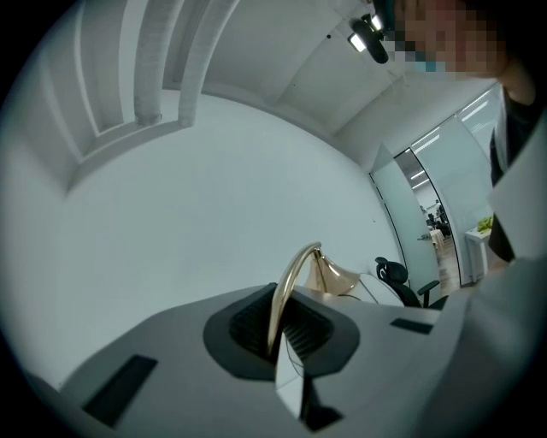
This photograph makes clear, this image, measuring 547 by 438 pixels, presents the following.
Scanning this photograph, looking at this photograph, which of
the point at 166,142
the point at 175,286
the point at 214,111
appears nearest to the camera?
the point at 175,286

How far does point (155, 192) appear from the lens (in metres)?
0.297

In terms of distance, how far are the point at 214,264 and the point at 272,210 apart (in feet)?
0.882

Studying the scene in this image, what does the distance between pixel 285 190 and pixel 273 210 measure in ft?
0.410

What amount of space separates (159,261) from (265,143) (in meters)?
0.653

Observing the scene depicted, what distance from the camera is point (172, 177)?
33.4cm

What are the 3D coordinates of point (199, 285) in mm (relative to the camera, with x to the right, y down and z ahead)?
(-191, 170, 282)

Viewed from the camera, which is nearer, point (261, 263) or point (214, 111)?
point (261, 263)

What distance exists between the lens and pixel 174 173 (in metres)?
0.342

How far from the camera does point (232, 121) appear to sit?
1.796 ft

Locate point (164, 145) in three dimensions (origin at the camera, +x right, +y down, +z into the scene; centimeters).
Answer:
(-39.4, -26.4, 34.4)

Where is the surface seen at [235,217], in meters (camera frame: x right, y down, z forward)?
(-0.123, -0.004, 0.400)

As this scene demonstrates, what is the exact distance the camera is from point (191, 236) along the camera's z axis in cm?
31.9

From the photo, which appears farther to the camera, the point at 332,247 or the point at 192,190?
the point at 332,247

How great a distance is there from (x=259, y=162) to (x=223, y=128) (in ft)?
0.790

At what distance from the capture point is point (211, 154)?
429 mm

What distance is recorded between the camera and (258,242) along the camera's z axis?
1.342 ft

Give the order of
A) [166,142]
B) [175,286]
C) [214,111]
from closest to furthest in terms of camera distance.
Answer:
[175,286], [166,142], [214,111]

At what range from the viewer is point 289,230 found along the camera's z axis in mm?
481

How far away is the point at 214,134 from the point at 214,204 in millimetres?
333

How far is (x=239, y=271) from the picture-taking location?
344 mm

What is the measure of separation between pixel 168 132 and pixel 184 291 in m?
0.565

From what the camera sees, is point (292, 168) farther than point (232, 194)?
Yes
